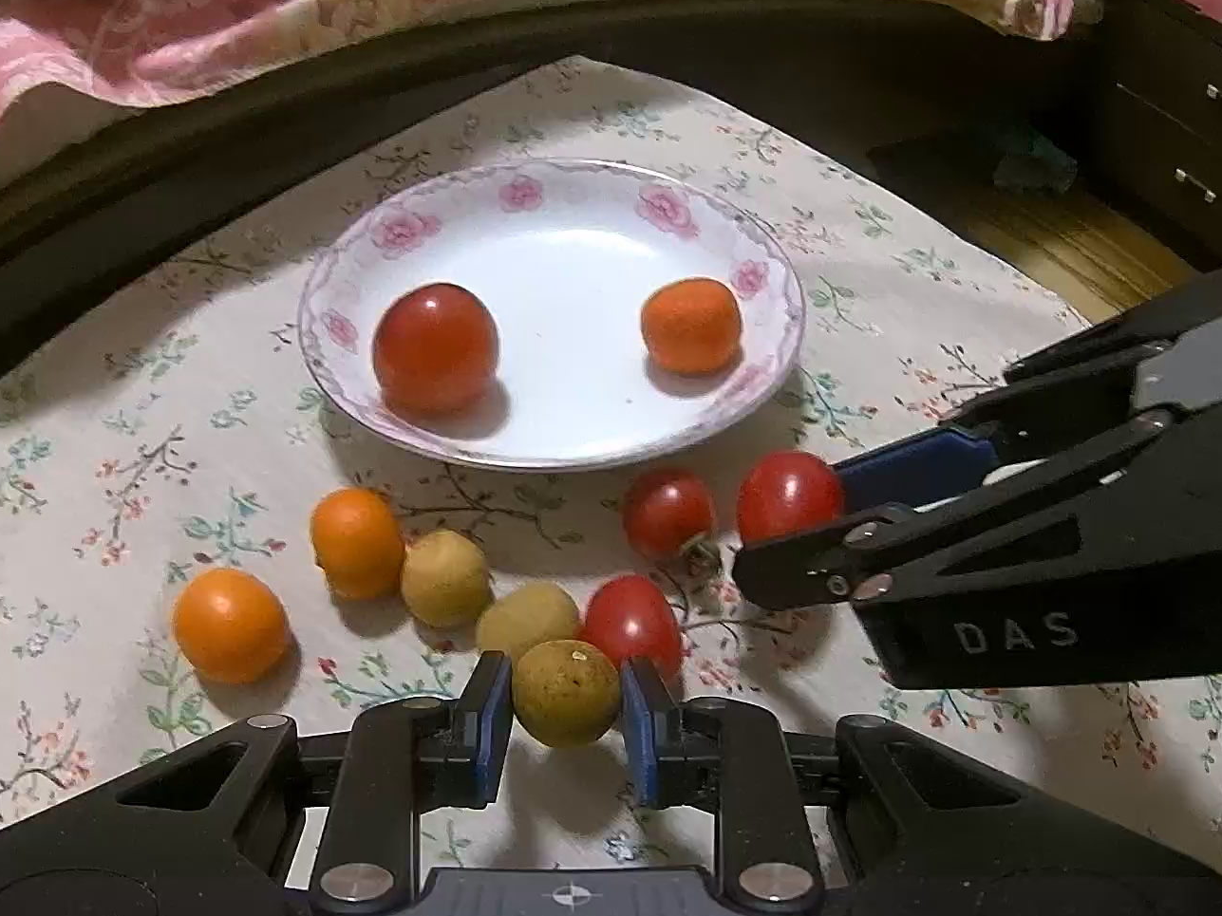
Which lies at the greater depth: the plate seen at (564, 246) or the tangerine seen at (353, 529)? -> the plate
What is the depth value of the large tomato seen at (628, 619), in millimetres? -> ~180 millimetres
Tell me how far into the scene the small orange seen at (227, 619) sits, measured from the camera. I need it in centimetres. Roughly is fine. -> ~17 centimetres
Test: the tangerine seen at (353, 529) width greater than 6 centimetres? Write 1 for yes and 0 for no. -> 0
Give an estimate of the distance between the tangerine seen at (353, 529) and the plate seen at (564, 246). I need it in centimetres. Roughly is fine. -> ~17 centimetres
